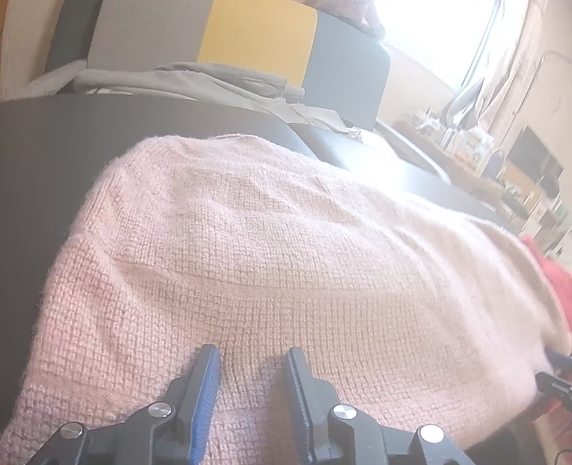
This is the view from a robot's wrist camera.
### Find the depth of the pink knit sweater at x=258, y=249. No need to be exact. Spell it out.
Fifteen centimetres.

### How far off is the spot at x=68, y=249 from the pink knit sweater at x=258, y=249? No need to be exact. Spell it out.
Nine centimetres.

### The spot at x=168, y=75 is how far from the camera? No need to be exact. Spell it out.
Seventy-one centimetres.

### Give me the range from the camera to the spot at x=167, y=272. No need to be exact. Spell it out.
Twelve centimetres.

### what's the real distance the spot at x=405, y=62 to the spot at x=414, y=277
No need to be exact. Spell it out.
One hundred sixty-one centimetres.

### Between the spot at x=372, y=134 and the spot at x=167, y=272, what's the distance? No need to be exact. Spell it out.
One hundred eleven centimetres.

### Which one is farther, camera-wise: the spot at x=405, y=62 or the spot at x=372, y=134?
The spot at x=405, y=62.

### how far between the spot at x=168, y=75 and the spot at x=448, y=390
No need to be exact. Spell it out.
Ninety centimetres.

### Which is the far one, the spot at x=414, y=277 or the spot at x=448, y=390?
The spot at x=414, y=277.

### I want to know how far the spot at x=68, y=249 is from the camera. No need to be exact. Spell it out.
Ten centimetres.

